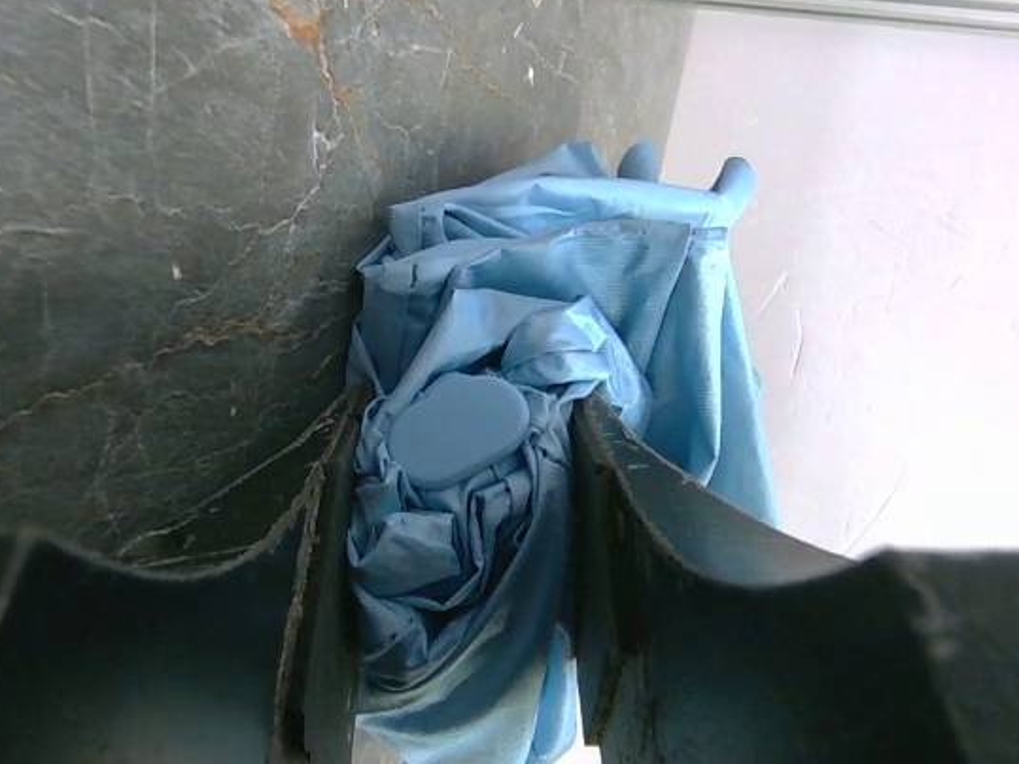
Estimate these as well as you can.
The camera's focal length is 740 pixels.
Q: Planning a pinch grasp on the round blue tip cap at [467, 422]: how wide is it?
A: 0.021 m
Q: I want to know how far the round blue tip cap at [467, 422] is from the cloth at [566, 280].
A: 0.039 m
